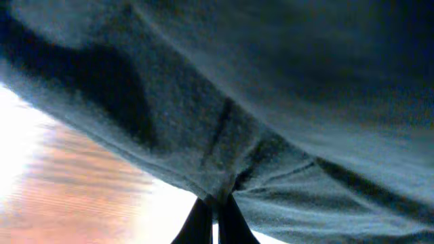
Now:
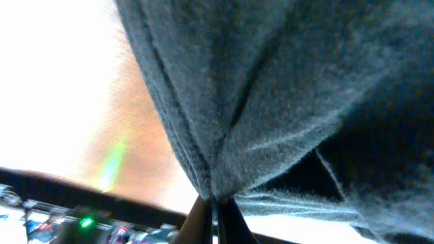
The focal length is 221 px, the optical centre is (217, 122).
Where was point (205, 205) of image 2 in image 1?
on the gripper
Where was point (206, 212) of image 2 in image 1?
on the gripper
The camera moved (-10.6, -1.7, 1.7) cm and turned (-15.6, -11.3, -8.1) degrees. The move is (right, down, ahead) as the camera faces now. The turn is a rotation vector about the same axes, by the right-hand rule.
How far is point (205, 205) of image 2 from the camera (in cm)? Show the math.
Match in image 1: it moves with the camera, so can't triangulate
Depth: about 7.7 cm
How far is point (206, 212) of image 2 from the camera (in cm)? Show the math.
Match in image 1: it moves with the camera, so can't triangulate
Depth: about 7.2 cm
